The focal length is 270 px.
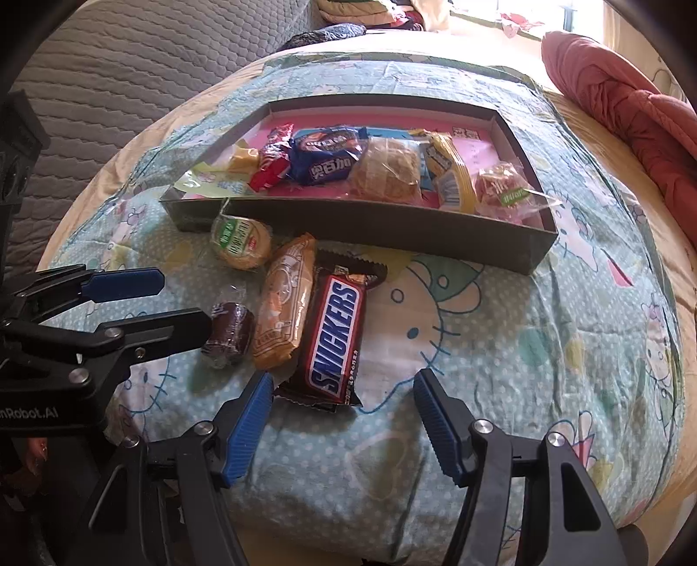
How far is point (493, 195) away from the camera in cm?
13.9

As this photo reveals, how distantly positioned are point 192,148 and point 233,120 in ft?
0.34

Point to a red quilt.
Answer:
(631,109)

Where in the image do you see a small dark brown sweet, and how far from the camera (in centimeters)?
(228, 333), 13.0 centimeters

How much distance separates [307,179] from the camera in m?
0.20

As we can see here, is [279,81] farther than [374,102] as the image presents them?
Yes

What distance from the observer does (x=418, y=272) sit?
0.510ft

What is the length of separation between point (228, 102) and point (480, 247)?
0.54 m

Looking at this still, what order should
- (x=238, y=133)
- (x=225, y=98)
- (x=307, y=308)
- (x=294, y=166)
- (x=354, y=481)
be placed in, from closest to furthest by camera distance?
(x=354, y=481), (x=307, y=308), (x=294, y=166), (x=238, y=133), (x=225, y=98)

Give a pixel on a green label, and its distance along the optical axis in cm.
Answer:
(242, 243), 15.1 cm

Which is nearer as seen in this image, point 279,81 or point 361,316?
point 361,316

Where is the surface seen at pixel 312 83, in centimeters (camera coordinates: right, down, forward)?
(-6.1, -41.8, 37.5)

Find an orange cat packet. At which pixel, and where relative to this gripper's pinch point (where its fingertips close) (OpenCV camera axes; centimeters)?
(285, 304), offset (-3.1, -3.7, 0.4)

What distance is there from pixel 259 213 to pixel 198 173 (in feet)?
0.29

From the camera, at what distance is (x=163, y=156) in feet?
0.95

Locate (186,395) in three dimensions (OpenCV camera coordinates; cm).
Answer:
(-9.1, 5.2, 12.8)

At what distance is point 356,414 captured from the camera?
0.391 ft

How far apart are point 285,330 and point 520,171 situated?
0.727 feet

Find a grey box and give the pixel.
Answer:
(392,234)

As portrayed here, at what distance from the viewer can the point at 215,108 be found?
0.38 meters

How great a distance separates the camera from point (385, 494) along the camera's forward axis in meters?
0.10

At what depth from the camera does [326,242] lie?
6.81 inches
